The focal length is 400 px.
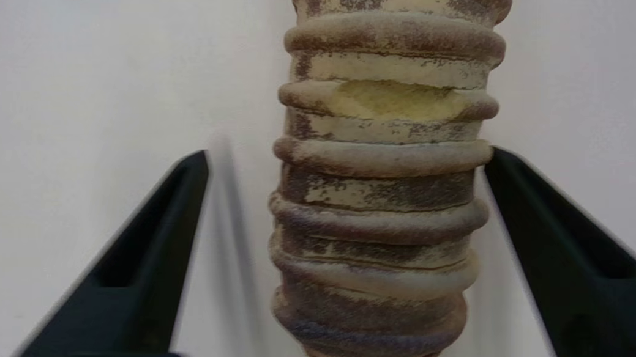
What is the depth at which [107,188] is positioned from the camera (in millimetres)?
142

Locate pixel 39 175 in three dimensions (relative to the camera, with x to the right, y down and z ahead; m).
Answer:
(-0.099, -0.001, 0.140)

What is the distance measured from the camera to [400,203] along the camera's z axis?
10.6cm

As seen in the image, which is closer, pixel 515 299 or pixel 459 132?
pixel 459 132

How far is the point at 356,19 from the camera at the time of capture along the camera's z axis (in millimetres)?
90

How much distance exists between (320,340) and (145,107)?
9.7 cm

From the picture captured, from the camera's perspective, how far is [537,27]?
0.458 ft

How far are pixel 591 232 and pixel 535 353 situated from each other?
0.111 m

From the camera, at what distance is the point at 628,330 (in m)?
0.066

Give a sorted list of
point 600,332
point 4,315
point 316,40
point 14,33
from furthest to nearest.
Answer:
point 4,315, point 14,33, point 316,40, point 600,332

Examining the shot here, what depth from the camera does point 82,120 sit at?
136 millimetres

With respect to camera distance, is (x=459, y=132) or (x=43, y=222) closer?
(x=459, y=132)

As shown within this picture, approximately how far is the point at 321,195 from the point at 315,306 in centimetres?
3.6

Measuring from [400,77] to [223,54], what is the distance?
67 millimetres

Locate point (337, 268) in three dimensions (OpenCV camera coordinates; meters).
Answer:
(0.005, 0.025, 0.111)

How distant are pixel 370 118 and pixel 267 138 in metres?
0.053

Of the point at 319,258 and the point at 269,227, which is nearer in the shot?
the point at 319,258

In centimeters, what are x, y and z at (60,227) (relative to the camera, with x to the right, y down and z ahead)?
(-9.4, 1.8, 14.4)

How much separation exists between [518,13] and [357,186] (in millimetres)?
92

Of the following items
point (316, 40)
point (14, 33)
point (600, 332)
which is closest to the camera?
point (600, 332)

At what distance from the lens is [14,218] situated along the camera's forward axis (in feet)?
0.467

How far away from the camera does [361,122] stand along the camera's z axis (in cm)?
9.8

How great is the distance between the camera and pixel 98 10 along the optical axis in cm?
12.9
